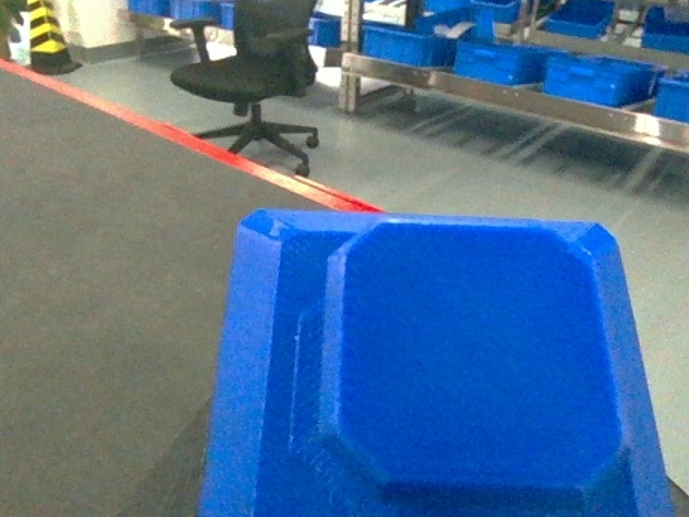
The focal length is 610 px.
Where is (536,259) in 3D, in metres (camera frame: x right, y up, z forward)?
(0.021, 0.000, 0.065)

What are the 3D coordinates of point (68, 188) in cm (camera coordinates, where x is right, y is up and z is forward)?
(-30.7, 7.8, 67.4)

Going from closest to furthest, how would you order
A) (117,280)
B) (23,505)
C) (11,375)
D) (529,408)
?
(529,408)
(23,505)
(11,375)
(117,280)

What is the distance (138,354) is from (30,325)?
9.2cm

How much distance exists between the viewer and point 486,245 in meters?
0.065

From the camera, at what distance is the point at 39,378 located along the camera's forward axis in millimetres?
400

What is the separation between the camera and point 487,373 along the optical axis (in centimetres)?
6.1

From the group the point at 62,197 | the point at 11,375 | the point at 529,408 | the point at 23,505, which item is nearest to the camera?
the point at 529,408

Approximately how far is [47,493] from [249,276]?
314 mm

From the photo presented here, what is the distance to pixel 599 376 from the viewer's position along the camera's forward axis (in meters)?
0.060

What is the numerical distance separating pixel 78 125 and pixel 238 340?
0.880 meters

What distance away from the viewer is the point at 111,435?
14.12 inches

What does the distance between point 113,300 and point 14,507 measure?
196 mm

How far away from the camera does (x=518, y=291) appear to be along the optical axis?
6.5 centimetres

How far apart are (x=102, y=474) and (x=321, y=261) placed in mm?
318

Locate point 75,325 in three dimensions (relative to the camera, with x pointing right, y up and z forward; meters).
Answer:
(-0.199, -0.050, 0.450)

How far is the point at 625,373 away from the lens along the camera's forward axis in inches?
2.47

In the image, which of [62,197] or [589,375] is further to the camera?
[62,197]

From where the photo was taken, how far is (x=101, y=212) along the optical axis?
2.044ft

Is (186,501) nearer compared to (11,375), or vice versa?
(186,501)

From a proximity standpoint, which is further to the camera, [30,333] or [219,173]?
[219,173]

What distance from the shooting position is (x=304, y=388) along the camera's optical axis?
2.49 inches
